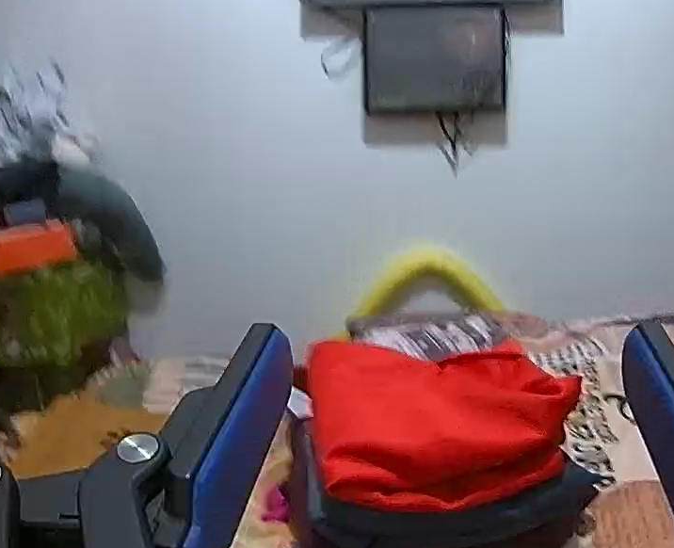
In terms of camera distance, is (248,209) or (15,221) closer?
(15,221)

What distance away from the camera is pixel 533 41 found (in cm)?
146.1

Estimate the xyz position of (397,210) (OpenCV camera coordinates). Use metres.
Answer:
(0.175, -0.184, 1.667)

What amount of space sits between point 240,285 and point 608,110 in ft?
4.049

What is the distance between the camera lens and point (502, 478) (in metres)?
0.424

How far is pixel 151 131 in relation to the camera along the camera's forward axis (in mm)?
1718

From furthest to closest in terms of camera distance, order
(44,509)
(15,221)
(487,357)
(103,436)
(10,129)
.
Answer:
(10,129) > (15,221) > (103,436) > (487,357) > (44,509)

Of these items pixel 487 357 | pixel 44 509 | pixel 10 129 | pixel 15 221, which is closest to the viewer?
pixel 44 509

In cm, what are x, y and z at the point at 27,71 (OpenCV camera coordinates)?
(-111.5, -63.7, 173.2)

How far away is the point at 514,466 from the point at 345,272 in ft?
4.382

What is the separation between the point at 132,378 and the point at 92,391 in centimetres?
9.7

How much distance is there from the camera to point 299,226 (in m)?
1.727

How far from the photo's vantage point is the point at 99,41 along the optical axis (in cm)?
166.9

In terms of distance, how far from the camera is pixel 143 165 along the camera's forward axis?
1752 mm

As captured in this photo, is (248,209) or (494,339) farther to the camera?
(248,209)

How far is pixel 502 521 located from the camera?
0.430 metres

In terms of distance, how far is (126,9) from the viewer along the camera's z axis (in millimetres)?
1626

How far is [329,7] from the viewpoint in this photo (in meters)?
1.481

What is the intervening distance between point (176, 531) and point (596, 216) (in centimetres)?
169.9

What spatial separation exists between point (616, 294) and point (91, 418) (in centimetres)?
147.7

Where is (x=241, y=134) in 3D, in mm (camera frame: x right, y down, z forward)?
(-292, -403, 1675)

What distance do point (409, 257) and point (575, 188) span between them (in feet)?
1.742
